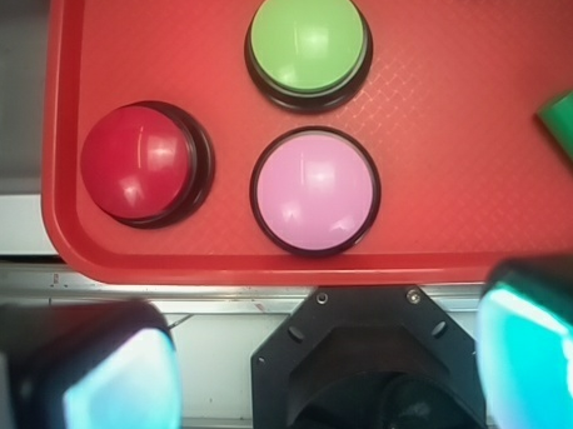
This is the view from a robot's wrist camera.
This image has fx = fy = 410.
Test: the pink button at (x=317, y=190) width greater than 50 mm? (yes/no) -> Yes
how far away is the pink button at (x=317, y=190) from the camera in this shot
Answer in mm. Number only. -> 250
Please tell me the depth of the red button at (x=138, y=161) as seen from the camera. Answer in mm. Number only. -> 246
